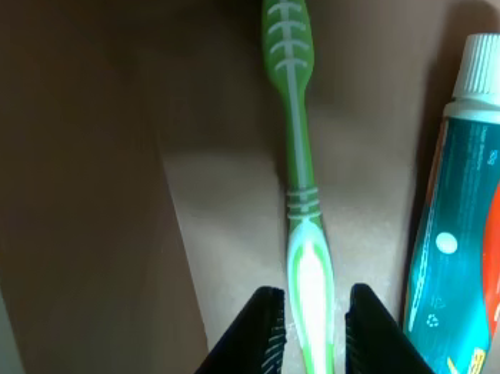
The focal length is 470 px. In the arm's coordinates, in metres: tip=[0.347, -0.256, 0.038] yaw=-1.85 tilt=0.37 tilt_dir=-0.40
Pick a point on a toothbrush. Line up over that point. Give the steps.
Toothbrush: pixel (286, 16)
Going straight down, the gripper lands at: (296, 265)
Offset right in the image ≈ -0.003 m
Offset up in the image ≈ 0.062 m
Image right, in the arm's axes = (cos(yaw), sin(yaw)) = (cos(-1.85), sin(-1.85)) = (-0.276, -0.961)
Image up, in the arm's axes = (-sin(yaw), cos(yaw)) = (0.961, -0.276)
Move = offset right * image right + offset up * image up = -0.003 * (-0.276, -0.961) + 0.062 * (0.961, -0.276) = (0.060, -0.014) m
Goal = tip + move = (0.347, -0.256) + (0.060, -0.014) = (0.407, -0.270) m
Distance to move = sqrt(0.060^2 + (-0.014)^2) = 0.062 m
Already lined up (within 0.02 m)? 0.062 >= 0.02, so no
